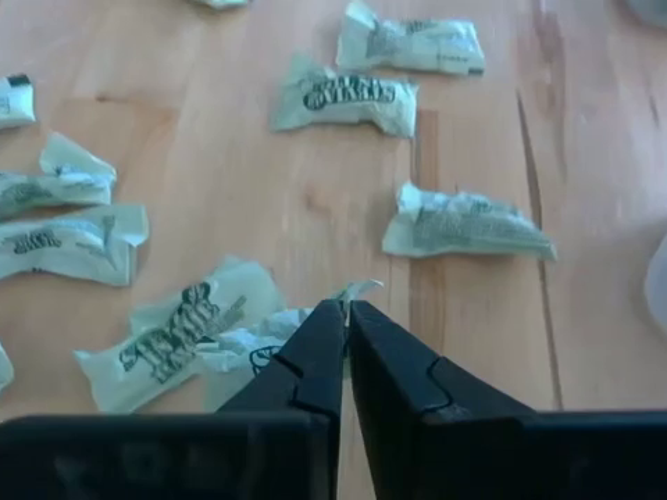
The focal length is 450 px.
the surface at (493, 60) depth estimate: 7.6 in
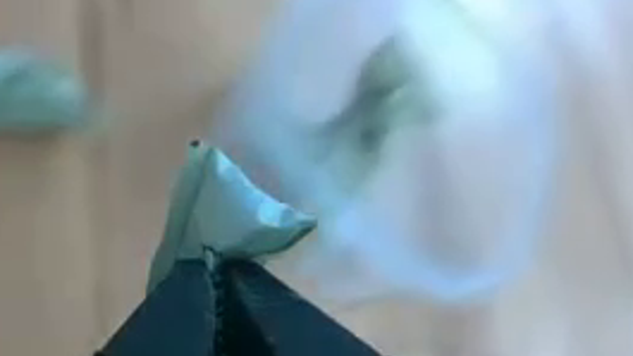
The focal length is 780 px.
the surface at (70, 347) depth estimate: 7.4 in
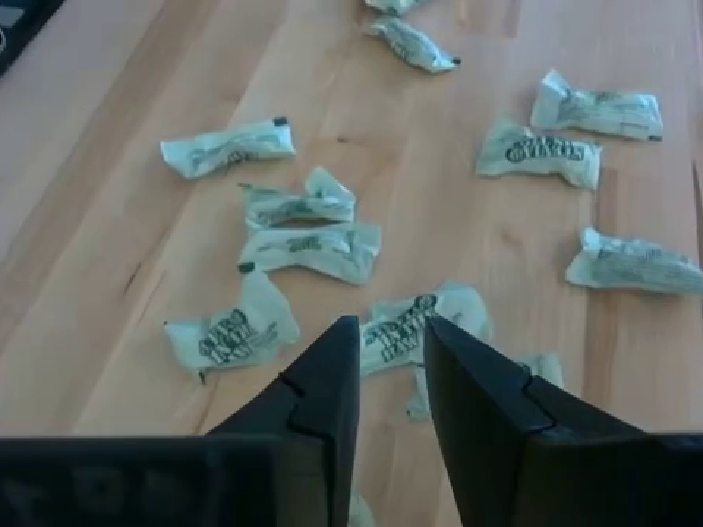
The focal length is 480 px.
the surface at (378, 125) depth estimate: 9.2 in
